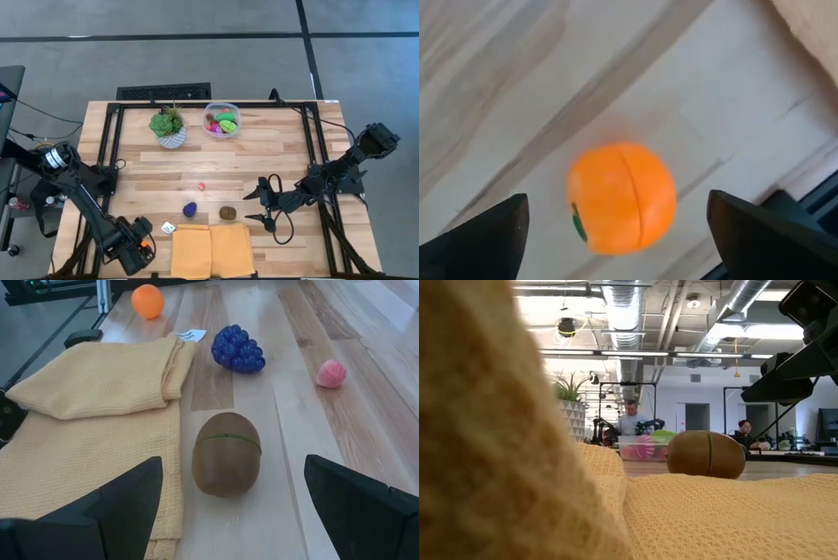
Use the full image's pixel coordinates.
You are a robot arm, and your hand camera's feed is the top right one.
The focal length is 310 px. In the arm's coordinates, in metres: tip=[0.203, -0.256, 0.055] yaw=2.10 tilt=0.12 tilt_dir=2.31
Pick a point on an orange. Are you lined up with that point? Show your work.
Orange: pixel (621, 211)
Spot straight below the gripper: (607, 182)
Offset right in the picture ≈ 0.005 m
Offset up in the picture ≈ -0.011 m
Picture right, in the arm's axes = (cos(yaw), sin(yaw)) = (cos(2.10), sin(2.10)) = (-0.505, 0.863)
Picture up, in the arm's axes = (-sin(yaw), cos(yaw)) = (-0.863, -0.505)
Move = offset right × picture right + offset up × picture up = 0.005 × (-0.505, 0.863) + (-0.011) × (-0.863, -0.505) = (0.007, 0.010) m
Target = tip + move = (0.203, -0.256) + (0.007, 0.010) = (0.210, -0.246) m
Length of the move = √(0.007² + 0.010²) = 0.012 m
Lined up (within 0.02 m)? 0.012 < 0.02, so yes
